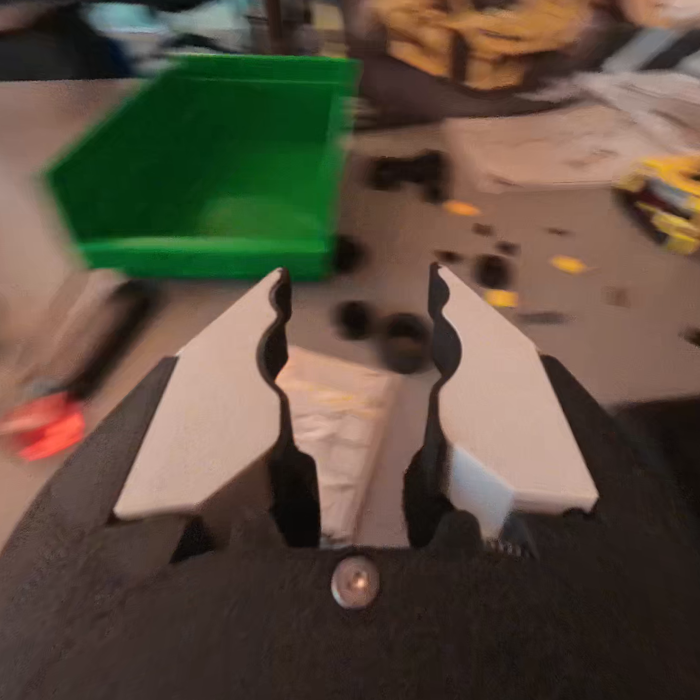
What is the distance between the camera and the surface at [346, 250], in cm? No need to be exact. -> 34cm
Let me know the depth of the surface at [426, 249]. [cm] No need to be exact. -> 38cm
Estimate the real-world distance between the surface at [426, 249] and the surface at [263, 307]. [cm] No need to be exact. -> 30cm
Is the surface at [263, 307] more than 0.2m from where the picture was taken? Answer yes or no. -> no
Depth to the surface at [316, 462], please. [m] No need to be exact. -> 0.26m
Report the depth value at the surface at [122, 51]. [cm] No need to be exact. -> 174cm
